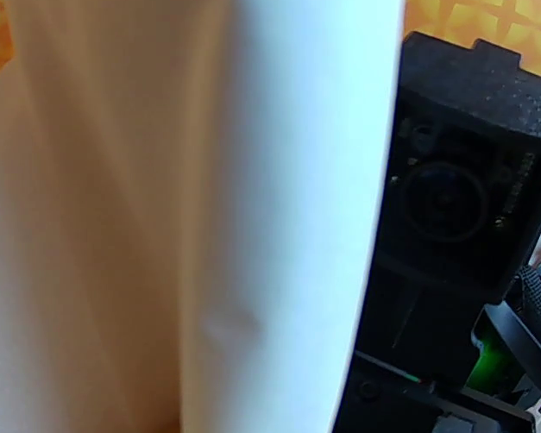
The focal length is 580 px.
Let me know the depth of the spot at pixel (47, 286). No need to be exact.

It's about 7 cm away.

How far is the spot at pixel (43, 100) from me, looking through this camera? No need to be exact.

Maybe 6 cm.

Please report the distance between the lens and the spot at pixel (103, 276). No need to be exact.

The depth is 7 cm.

